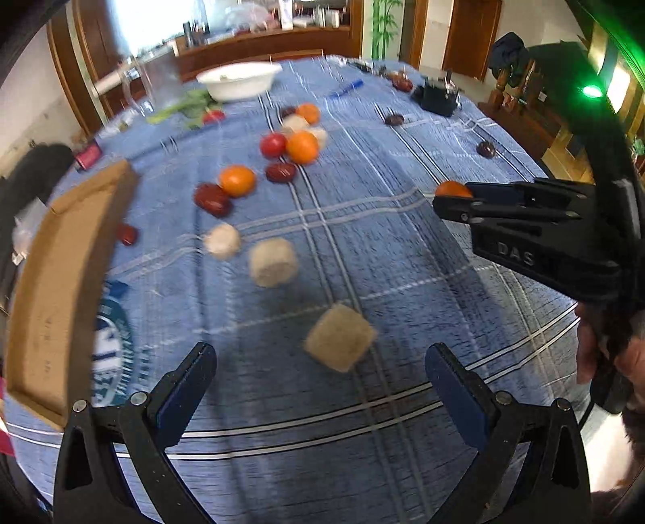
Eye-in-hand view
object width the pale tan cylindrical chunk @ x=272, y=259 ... 32 mm
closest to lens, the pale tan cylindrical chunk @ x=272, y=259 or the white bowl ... the pale tan cylindrical chunk
